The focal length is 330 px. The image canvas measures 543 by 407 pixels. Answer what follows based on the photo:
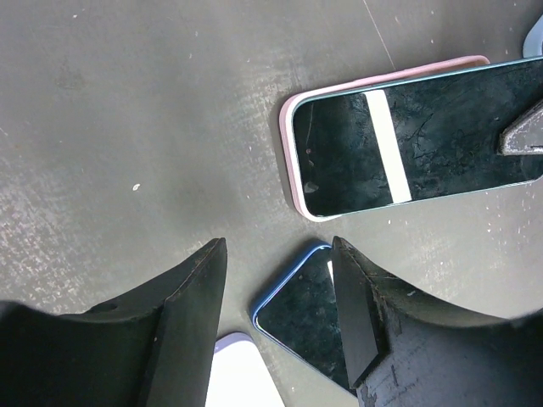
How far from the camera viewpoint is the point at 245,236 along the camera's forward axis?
0.651ft

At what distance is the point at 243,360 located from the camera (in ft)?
0.696

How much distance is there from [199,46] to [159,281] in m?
0.121

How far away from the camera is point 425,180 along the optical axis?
0.660ft

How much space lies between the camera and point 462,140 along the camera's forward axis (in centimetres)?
19.2

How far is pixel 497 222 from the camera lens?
0.932ft

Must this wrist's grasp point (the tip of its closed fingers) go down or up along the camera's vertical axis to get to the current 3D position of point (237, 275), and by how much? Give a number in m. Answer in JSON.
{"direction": "down", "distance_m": 0.024}

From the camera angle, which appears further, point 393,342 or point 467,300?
point 467,300

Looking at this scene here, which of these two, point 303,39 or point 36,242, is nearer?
point 36,242

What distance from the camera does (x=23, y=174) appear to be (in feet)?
0.490

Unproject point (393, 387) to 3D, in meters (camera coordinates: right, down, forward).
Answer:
(0.025, 0.040, 0.071)

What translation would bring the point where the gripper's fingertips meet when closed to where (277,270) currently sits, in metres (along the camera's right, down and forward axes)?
(0.000, 0.024, 0.064)

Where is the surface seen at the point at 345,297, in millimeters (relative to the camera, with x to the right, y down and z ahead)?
(25, 33, 117)

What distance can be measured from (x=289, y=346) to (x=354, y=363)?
0.127 metres

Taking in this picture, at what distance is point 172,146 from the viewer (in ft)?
0.558

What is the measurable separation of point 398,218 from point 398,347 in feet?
0.614

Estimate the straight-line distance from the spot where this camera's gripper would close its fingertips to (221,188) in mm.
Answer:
55

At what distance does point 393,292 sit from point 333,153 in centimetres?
11.7

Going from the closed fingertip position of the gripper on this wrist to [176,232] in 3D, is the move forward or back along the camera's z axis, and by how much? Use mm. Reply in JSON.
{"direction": "forward", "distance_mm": 33}

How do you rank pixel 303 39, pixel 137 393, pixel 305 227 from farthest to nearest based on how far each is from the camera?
pixel 305 227 > pixel 303 39 > pixel 137 393

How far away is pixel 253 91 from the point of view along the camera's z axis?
7.01 inches

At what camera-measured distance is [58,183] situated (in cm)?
15.5

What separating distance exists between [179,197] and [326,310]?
124 millimetres

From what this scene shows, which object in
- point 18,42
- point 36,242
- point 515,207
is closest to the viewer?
point 18,42

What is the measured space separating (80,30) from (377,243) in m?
0.213

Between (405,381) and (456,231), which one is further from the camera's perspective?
(456,231)

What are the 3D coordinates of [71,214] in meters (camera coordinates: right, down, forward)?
(-0.100, 0.005, 0.161)
